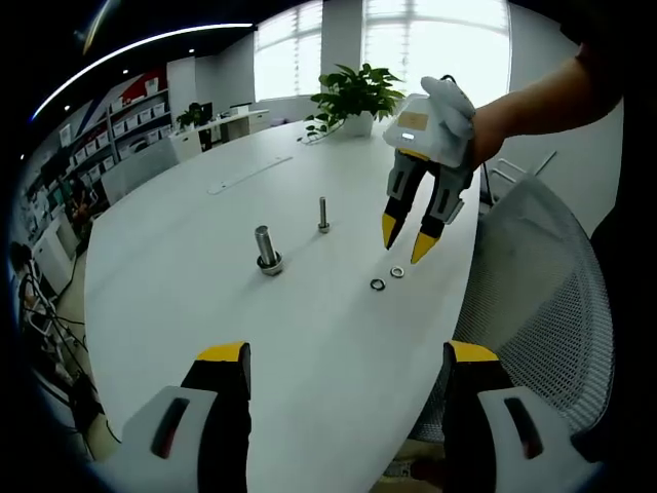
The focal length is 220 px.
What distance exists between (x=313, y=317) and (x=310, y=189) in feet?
1.048

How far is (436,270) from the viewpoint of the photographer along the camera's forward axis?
290mm

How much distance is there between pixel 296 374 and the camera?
0.184 meters

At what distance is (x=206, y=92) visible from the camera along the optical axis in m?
3.211

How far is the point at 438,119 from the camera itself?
5.23 inches

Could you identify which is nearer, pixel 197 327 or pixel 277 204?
pixel 197 327

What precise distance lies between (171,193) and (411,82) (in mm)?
2815

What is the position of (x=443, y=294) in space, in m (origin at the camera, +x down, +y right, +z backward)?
(0.056, 0.134, -0.258)

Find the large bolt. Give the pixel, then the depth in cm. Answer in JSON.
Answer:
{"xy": [268, 250], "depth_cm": 26.1}

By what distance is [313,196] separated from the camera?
0.446 metres

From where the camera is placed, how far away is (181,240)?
33.5 centimetres

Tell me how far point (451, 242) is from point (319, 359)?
0.280m

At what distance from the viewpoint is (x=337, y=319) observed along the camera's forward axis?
23.4 cm

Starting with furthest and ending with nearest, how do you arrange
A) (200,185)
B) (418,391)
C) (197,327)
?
(200,185) > (197,327) > (418,391)

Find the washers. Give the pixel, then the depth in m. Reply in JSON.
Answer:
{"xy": [379, 285], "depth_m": 0.271}

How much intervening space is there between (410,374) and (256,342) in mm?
164

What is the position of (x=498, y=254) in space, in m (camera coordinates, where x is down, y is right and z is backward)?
(0.005, 0.252, -0.283)

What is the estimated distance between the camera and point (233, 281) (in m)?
0.270

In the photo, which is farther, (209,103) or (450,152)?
(209,103)
